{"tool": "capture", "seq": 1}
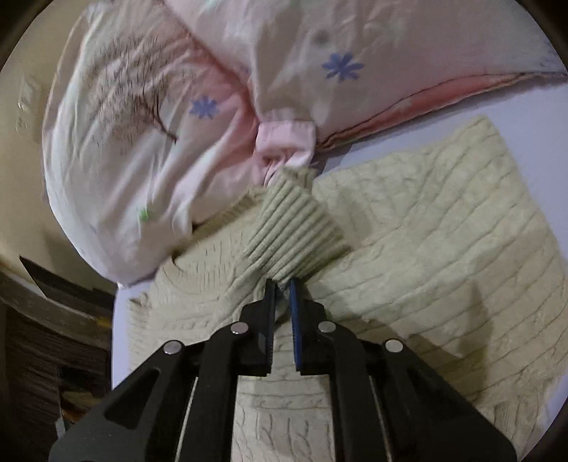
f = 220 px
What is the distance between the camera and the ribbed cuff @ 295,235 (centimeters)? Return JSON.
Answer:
{"answer_cm": 11.5}
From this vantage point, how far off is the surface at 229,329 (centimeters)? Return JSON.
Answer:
{"answer_cm": 7.9}
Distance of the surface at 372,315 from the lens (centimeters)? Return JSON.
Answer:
{"answer_cm": 10.3}
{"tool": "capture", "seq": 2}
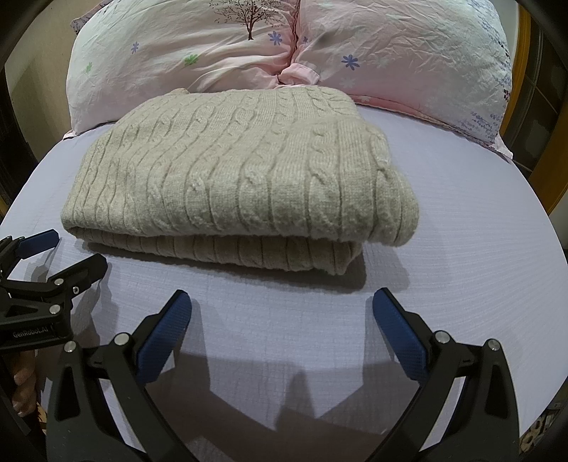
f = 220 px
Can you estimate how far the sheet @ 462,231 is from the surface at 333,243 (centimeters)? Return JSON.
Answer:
{"answer_cm": 14.1}
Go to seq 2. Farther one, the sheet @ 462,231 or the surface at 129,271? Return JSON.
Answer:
{"answer": "sheet @ 462,231"}
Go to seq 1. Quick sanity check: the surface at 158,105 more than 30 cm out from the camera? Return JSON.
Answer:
{"answer": false}
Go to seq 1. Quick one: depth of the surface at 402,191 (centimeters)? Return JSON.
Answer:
{"answer_cm": 11.7}
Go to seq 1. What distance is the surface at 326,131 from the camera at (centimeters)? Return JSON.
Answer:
{"answer_cm": 15.7}
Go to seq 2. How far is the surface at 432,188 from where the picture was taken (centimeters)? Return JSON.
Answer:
{"answer_cm": 17.5}
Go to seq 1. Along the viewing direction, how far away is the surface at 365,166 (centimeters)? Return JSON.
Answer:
{"answer_cm": 13.9}
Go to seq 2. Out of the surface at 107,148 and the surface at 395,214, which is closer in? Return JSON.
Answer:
{"answer": "surface at 395,214"}
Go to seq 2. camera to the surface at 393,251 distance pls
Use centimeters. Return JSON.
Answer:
{"answer_cm": 13.4}
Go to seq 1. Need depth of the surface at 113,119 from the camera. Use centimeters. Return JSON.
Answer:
{"answer_cm": 13.9}
